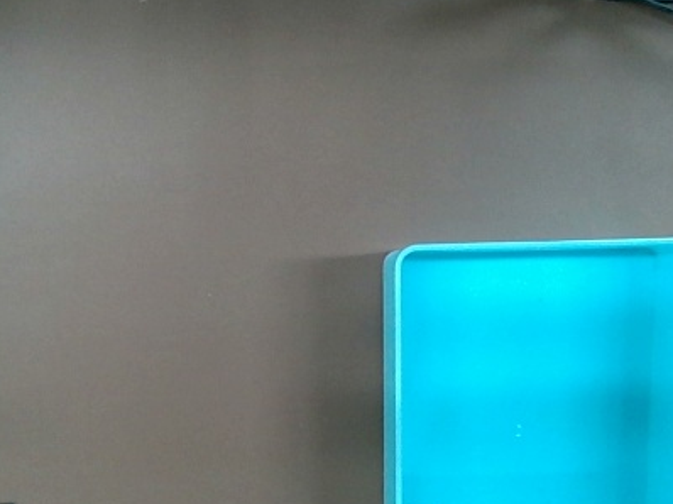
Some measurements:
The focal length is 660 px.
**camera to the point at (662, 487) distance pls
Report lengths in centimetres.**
about 54.8 centimetres

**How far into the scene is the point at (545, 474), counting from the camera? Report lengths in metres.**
about 0.558 metres

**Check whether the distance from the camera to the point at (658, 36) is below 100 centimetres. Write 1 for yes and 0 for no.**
1

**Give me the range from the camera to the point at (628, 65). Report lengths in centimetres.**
about 55.2 centimetres

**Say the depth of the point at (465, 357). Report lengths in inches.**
about 21.5 inches

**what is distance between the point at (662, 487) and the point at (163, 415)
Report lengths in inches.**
about 16.1 inches

